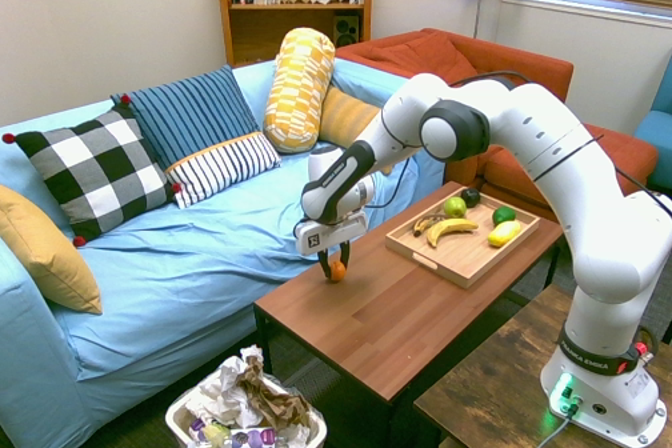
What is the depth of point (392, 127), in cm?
99.6
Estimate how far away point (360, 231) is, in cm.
138.7
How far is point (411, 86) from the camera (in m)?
0.955
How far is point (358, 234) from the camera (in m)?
1.386
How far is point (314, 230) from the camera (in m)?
1.302
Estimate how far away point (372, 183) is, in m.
1.213
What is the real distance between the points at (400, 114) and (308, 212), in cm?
32.0
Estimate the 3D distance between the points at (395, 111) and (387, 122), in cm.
3.0
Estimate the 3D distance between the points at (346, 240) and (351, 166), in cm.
35.8
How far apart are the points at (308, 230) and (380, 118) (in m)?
0.383
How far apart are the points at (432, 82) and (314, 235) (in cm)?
52.0
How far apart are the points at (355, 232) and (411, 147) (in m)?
0.411
